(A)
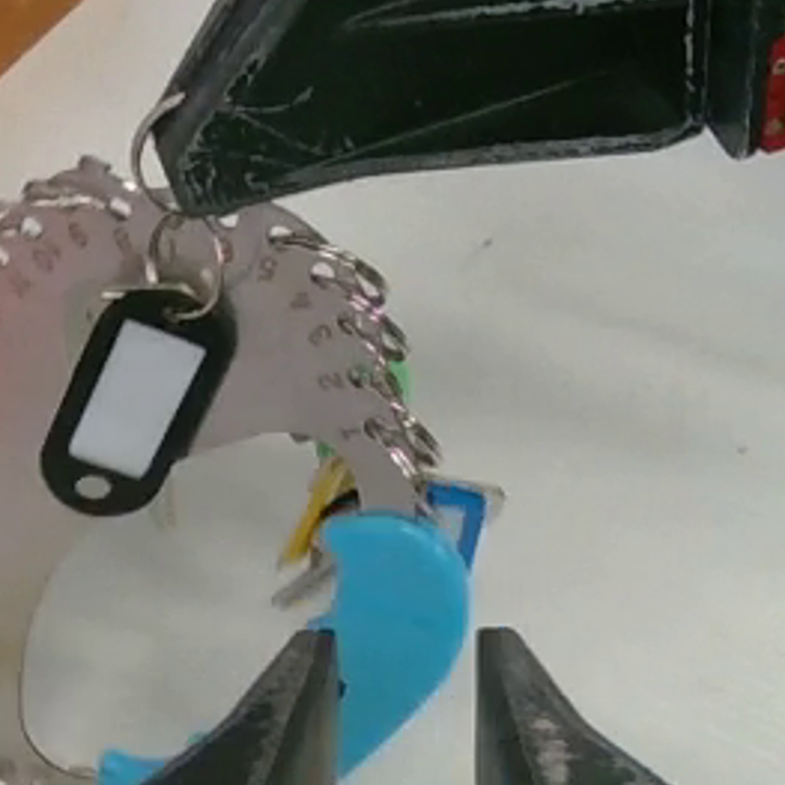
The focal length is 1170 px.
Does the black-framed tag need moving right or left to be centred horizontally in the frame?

right

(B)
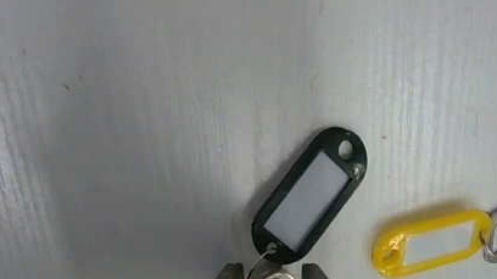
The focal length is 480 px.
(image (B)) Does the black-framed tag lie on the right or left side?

right

